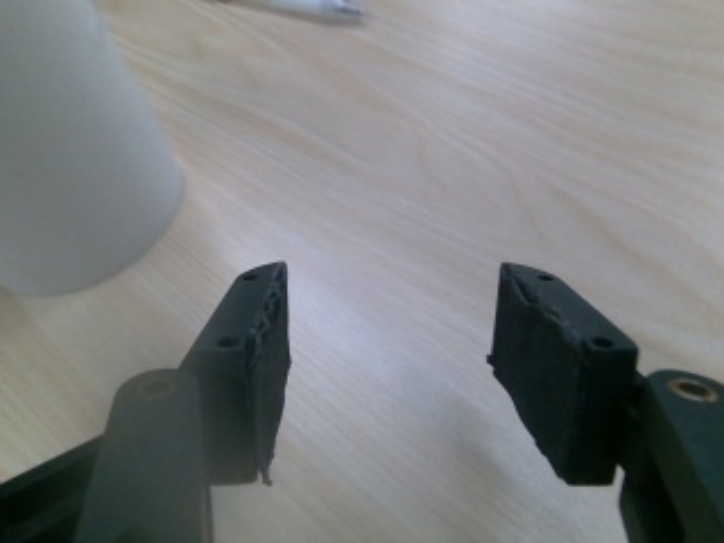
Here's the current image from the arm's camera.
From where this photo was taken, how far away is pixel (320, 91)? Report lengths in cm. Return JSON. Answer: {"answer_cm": 21.7}
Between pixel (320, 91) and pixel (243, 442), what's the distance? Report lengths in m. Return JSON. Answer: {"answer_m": 0.177}
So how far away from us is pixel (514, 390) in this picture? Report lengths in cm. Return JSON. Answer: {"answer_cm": 9.7}
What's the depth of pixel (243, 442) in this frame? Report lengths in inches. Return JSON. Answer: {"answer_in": 3.0}
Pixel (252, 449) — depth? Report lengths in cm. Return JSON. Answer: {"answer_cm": 7.6}
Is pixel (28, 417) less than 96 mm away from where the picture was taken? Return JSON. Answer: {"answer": false}
